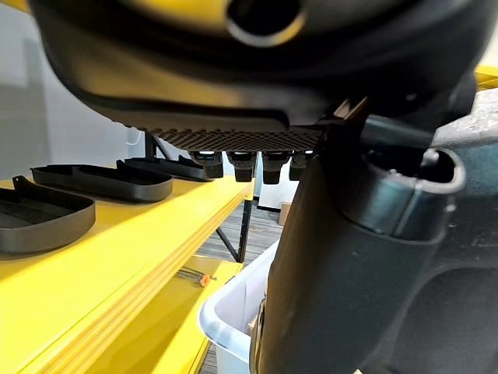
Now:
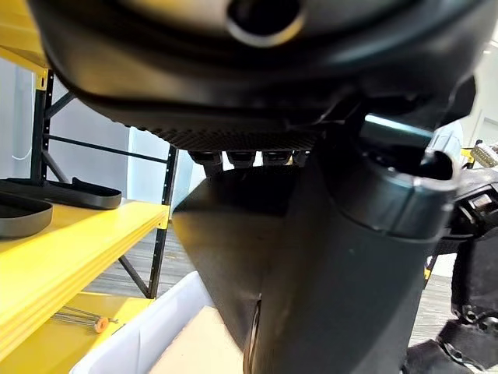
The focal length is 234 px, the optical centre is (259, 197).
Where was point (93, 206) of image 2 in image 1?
[197, 179]
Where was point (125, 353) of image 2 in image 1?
[236, 300]
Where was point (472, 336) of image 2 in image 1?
out of view
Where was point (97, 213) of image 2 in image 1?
[201, 185]
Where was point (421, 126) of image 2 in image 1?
on the gripper
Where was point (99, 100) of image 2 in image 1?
on the gripper
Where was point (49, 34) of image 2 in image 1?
on the gripper
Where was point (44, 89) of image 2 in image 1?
hidden
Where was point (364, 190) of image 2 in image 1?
on the gripper
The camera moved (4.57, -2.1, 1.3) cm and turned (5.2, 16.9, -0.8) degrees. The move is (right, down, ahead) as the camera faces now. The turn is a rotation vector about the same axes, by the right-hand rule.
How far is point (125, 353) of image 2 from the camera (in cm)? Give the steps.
Match in image 1: (236, 300)
Lens distortion: small
With the camera's turn undone = (236, 300) rotated by (-5.2, -16.9, 0.8) degrees = (157, 335)
Parallax in x = 157 - 125 = 32 px
Pixels from centre = 157 - 259 = -102 px
Depth = (focal length * move right - pixels from centre * move ahead) / parallax = (234 * 4.57 - (-102) * 1.3) / 32 = (1069.38 - (-132.6)) / 32 = 1201.98 / 32 = 37.6 cm
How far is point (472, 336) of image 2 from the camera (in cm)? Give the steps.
Match in image 1: out of view, so can't triangulate
Depth by eye ~ 15.8 cm
